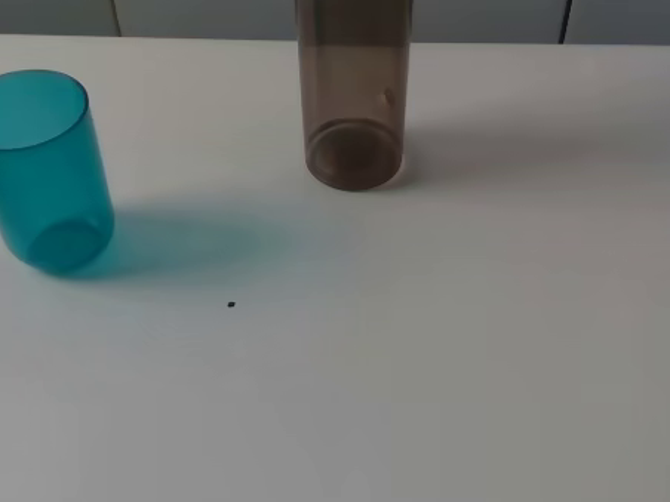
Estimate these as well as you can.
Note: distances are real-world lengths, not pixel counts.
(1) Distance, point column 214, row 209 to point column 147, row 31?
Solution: 33.4 cm
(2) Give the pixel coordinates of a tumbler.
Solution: column 34, row 171
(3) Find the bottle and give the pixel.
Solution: column 355, row 62
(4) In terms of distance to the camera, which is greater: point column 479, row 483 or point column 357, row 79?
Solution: point column 357, row 79
